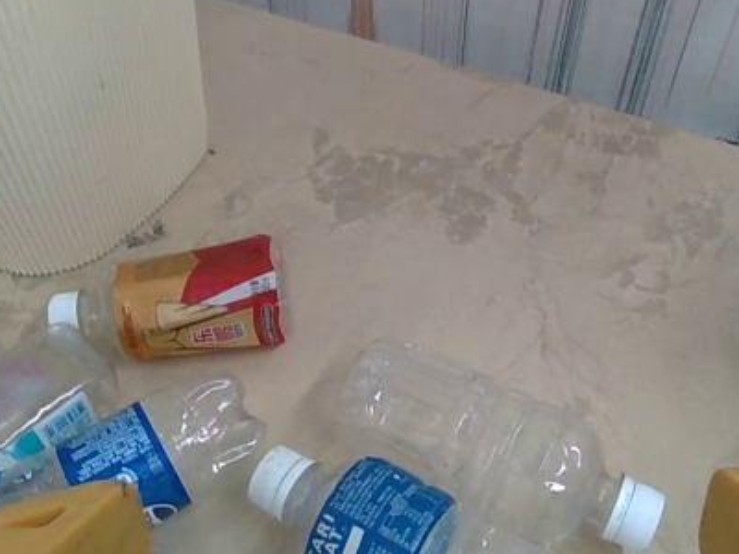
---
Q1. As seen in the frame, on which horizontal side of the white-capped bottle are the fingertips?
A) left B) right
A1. A

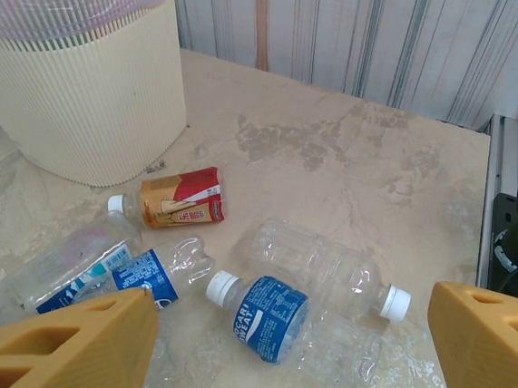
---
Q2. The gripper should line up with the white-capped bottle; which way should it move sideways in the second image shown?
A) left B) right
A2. B

